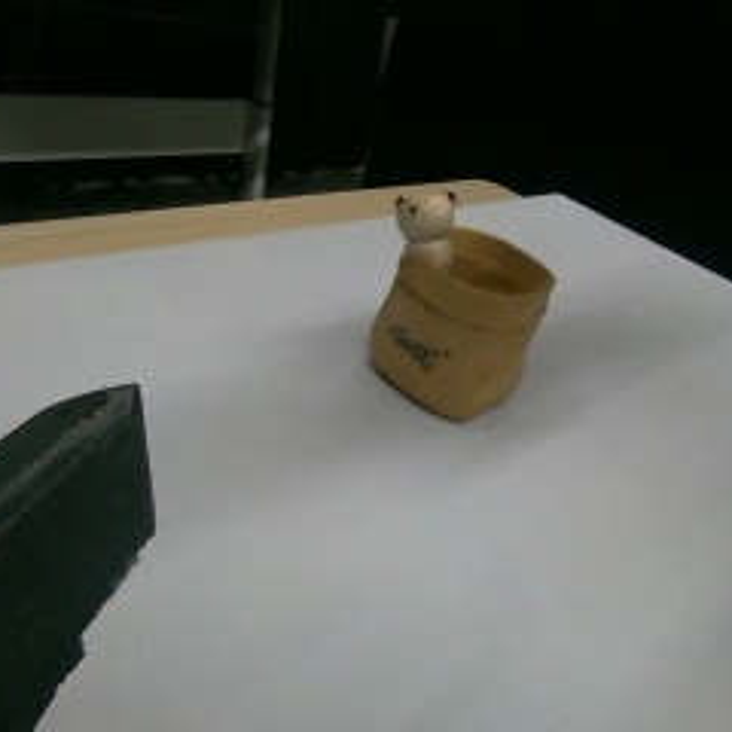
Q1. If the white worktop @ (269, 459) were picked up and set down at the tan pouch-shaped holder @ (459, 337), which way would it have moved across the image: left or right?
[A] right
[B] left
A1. A

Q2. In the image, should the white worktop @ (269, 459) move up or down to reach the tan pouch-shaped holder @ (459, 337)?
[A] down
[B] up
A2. B

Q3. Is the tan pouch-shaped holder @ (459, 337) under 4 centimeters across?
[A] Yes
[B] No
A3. B

